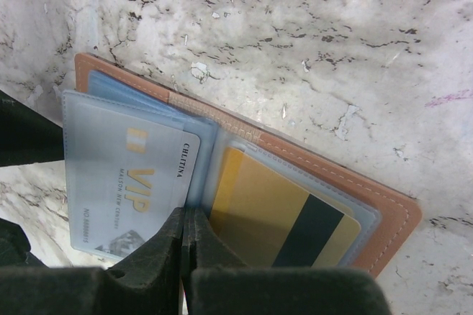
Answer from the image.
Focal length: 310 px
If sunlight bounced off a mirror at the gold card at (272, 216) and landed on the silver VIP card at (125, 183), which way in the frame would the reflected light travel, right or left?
Left.
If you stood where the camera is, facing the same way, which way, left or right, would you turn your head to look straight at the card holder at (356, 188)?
Right.
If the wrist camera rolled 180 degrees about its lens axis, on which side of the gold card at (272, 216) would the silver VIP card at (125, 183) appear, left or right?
Right.
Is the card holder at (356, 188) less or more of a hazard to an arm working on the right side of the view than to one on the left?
More.
